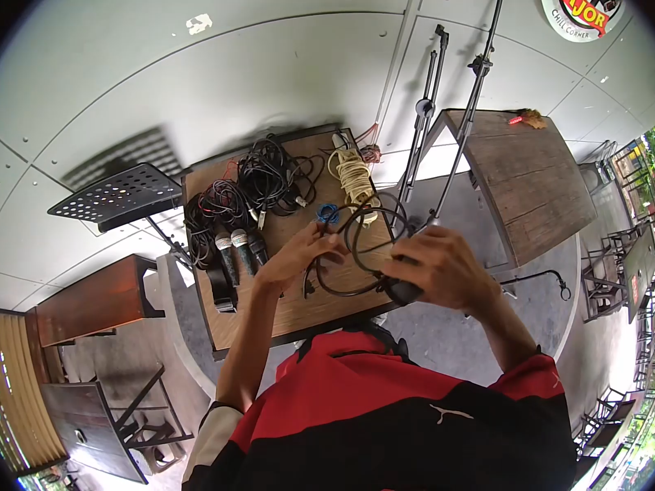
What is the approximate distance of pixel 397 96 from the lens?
2.483ft

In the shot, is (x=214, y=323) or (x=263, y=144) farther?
(x=263, y=144)

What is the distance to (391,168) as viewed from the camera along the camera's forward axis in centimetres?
134.9

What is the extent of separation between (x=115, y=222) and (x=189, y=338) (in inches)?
32.64

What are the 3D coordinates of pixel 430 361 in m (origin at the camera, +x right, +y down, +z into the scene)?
(0.635, 0.713, 1.342)

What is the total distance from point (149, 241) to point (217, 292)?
1.045 metres

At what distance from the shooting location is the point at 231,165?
2.390 feet

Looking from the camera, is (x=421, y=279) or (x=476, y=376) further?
(x=476, y=376)

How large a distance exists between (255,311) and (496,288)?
0.323m

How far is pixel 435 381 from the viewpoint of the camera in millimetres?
276

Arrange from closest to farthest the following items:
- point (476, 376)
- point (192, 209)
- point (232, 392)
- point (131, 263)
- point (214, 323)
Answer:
point (232, 392)
point (214, 323)
point (192, 209)
point (131, 263)
point (476, 376)

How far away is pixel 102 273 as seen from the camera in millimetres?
1067

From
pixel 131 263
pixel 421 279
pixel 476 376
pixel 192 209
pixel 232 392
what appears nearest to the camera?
pixel 421 279

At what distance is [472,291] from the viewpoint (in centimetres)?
24.4

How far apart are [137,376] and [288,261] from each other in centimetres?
202.0

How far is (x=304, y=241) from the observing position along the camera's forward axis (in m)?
0.389

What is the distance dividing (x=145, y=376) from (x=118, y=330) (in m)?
0.453

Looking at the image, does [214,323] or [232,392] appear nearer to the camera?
[232,392]

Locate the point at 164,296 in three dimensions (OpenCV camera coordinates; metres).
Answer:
(-1.027, 0.310, 1.324)

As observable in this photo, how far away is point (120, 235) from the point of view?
3.092 ft

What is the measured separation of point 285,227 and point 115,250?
124.5 cm

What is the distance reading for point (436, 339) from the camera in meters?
1.336

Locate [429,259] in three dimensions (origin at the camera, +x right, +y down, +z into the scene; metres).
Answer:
(0.107, 0.014, 0.249)
